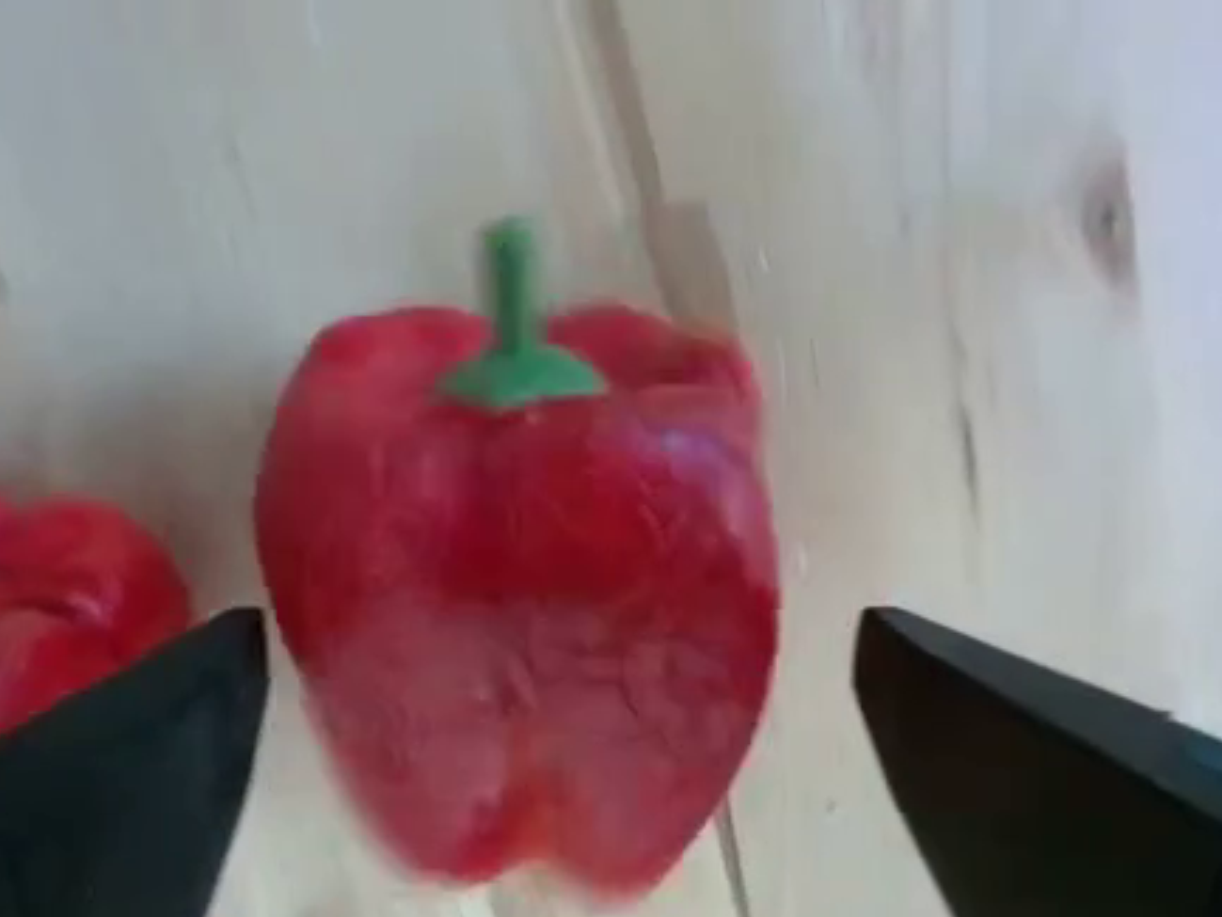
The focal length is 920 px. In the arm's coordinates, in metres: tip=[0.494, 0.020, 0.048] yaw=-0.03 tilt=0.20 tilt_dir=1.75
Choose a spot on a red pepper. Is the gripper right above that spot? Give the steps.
Red pepper: pixel (517, 512)
Where the gripper would land: (586, 667)
Gap right in the picture ≈ -0.008 m
Gap up in the picture ≈ 0.021 m
Picture right, in the arm's axes = (cos(yaw), sin(yaw)) = (cos(-0.03), sin(-0.03)) = (1.000, -0.030)
Picture up, in the arm's axes = (-sin(yaw), cos(yaw)) = (0.030, 1.000)
Move = gap right × picture right + gap up × picture up = -0.008 × (1.000, -0.030) + 0.021 × (0.030, 1.000) = (-0.007, 0.021) m
Goal = tip + move = (0.494, 0.020) + (-0.007, 0.021) = (0.487, 0.041) m
Length of the move = √((-0.007)² + 0.021²) = 0.022 m
Lined up (within 0.02 m)? 0.022 ≥ 0.02, so no
